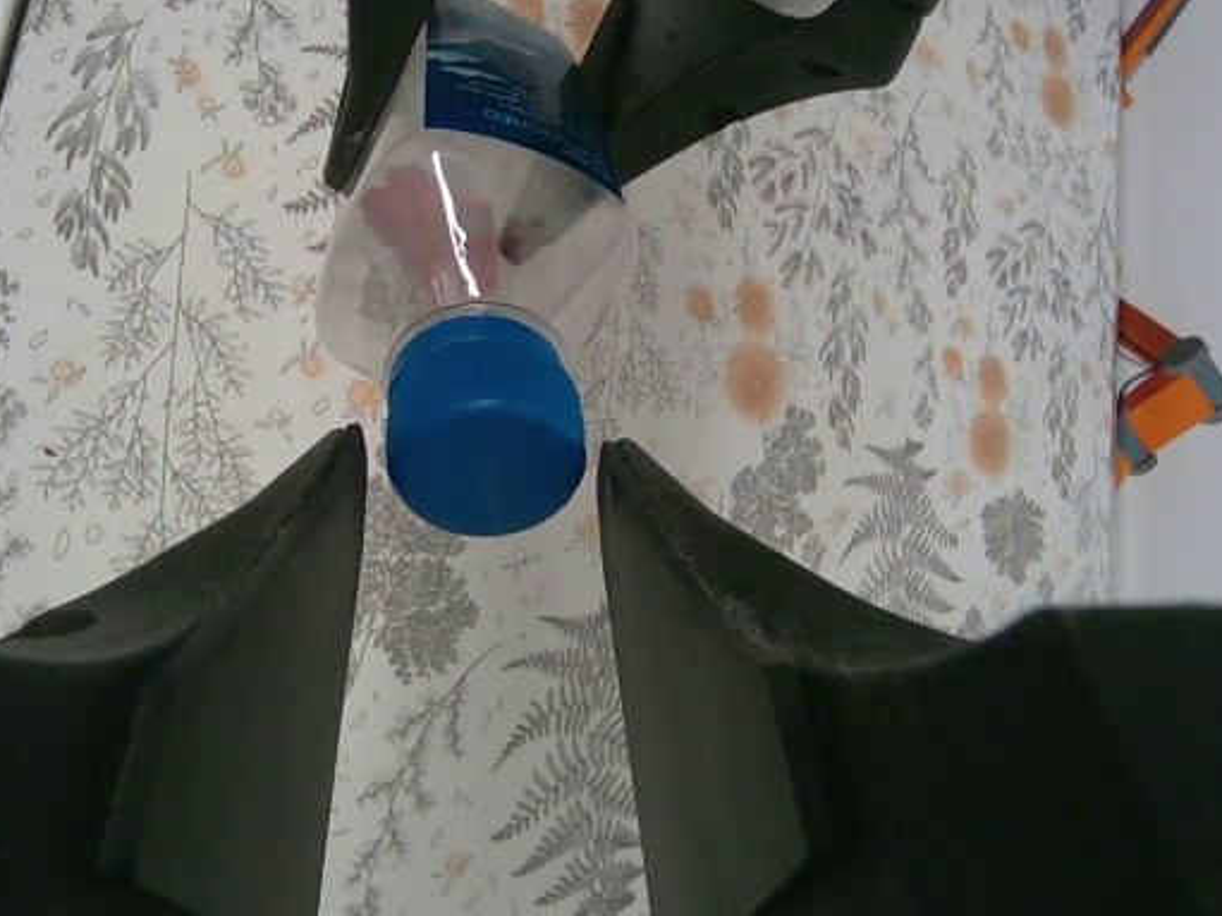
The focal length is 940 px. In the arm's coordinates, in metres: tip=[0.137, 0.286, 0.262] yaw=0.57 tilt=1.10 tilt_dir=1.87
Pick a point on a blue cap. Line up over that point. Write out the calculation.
Blue cap: at (489, 422)
Going straight down, the gripper lands at: (481, 459)
Gap right in the picture ~ -0.005 m
Gap up in the picture ~ 0.005 m
Picture right, in the arm's axes = (cos(yaw), sin(yaw)) = (cos(0.57), sin(0.57)) = (0.842, 0.540)
Picture up, in the arm's axes = (-sin(yaw), cos(yaw)) = (-0.540, 0.842)
Move = gap right * picture right + gap up * picture up = -0.005 * (0.842, 0.540) + 0.005 * (-0.540, 0.842) = (-0.007, 0.002) m
New position = tip + move = (0.137, 0.286) + (-0.007, 0.002) = (0.130, 0.288) m
Length of the move = sqrt((-0.007)**2 + 0.002**2) = 0.007 m
Lined up before the move (within 0.02 m)? 0.007 < 0.02, so yes
